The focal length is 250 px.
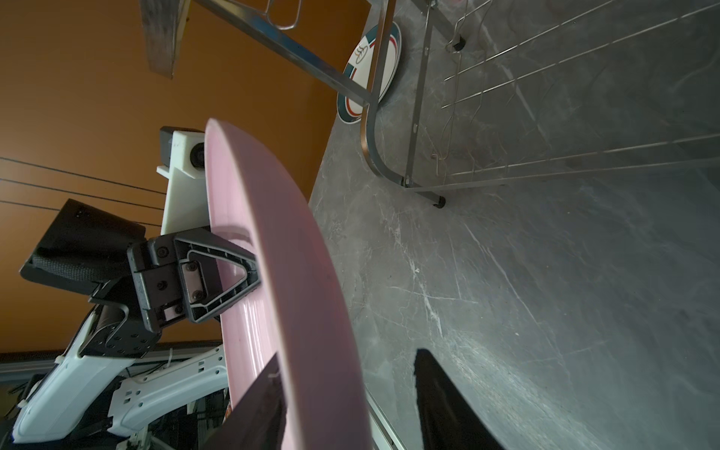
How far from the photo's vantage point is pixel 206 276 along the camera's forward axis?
0.646 feet

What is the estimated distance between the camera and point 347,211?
0.533m

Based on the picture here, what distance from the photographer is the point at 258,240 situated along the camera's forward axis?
0.069 meters

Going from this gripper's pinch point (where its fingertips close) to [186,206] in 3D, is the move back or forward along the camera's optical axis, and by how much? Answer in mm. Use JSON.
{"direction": "forward", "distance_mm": 117}

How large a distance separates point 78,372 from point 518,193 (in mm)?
506

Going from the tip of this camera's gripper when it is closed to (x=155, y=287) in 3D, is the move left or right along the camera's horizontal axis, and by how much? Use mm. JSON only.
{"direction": "left", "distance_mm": 144}

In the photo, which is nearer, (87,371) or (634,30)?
(634,30)

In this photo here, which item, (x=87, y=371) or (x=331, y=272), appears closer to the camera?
(x=331, y=272)

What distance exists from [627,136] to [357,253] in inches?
14.64

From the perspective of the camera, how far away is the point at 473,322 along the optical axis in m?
0.291

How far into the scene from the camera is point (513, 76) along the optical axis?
1.011 ft

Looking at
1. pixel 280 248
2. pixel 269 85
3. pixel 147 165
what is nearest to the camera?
pixel 280 248

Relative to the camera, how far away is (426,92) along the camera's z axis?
0.420 metres

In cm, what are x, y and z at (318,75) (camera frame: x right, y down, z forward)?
(-3.2, -12.9, 24.5)

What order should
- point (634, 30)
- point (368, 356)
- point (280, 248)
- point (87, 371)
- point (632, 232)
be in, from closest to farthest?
point (280, 248)
point (632, 232)
point (634, 30)
point (87, 371)
point (368, 356)

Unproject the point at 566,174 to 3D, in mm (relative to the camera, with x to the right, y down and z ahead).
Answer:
(211, -39, 248)

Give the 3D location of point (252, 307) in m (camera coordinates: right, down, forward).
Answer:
(-0.082, 0.071, 0.212)

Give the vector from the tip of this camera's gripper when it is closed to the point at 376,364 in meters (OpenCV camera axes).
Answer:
(0.040, 0.163, 0.299)

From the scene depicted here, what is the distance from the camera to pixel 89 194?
514 mm

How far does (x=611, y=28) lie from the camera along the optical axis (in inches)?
9.55

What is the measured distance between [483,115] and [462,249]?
0.166 metres

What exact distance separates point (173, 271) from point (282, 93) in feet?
1.792

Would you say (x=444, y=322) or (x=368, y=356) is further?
(x=368, y=356)

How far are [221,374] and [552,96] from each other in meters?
0.560

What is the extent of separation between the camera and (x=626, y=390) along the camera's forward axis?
19.4cm

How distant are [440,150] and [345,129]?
0.939ft

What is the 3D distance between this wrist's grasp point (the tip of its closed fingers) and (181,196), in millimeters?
190
